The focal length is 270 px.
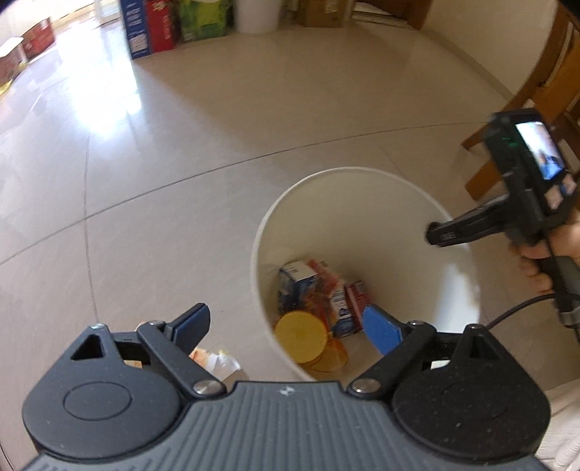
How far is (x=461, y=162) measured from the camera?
72.0cm

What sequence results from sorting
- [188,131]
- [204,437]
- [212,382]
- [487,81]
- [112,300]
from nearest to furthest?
[204,437] → [212,382] → [112,300] → [188,131] → [487,81]

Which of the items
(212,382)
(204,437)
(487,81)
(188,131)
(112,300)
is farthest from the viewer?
(487,81)

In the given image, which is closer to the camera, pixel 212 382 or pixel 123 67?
pixel 212 382

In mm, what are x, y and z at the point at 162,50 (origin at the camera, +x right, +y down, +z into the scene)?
(-539, -822, 817)

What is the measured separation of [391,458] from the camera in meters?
0.037

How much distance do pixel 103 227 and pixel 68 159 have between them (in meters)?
0.326

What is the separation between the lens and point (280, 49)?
2.870 ft

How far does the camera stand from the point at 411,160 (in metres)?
0.678

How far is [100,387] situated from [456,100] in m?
1.372

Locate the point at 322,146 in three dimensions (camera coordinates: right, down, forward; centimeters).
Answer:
(8.1, -24.4, 64.3)

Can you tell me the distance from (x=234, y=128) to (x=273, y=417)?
691 millimetres

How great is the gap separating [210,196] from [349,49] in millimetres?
978

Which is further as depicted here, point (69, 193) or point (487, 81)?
point (487, 81)

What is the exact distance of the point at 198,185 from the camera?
554 millimetres

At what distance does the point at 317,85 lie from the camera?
0.771 m

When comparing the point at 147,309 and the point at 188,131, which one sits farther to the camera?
the point at 188,131

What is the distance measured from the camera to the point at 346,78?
2.690ft

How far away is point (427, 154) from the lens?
0.705 meters

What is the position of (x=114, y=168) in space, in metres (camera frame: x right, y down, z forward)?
(-0.443, -0.191, 0.553)

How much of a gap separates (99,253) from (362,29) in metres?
1.643

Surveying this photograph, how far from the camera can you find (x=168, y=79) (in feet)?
2.371

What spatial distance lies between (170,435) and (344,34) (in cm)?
155.3
